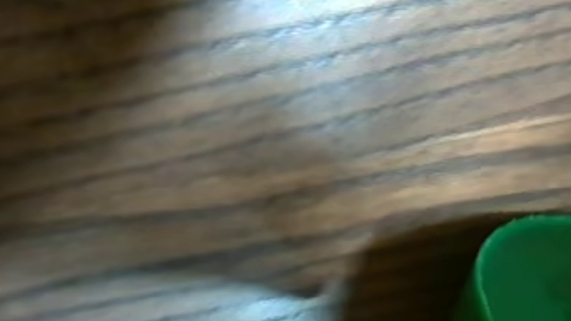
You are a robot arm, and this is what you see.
Do you think pixel [455, 227] or pixel [96, 40] is closer to the camera? Format: JSON
=> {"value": "pixel [96, 40]"}
Work out how far pixel [350, 175] is from the camera's viewpoint. Measure in mm. Format: JSON
=> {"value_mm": 93}
Kindly provide the distance between pixel [96, 40] and pixel [455, 227]. Measure in mm. Format: JSON
=> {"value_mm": 69}
Quick one: depth of pixel [198, 127] in mm? Format: JSON
=> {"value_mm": 84}
What's the distance to pixel [312, 204] from the camera position in mm? Format: JSON
=> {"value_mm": 94}
How far back from the lens is pixel [280, 87] in mm? Format: JSON
=> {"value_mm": 83}
Report the depth value at pixel [455, 110]. Measure in mm. Format: JSON
=> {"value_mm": 91}
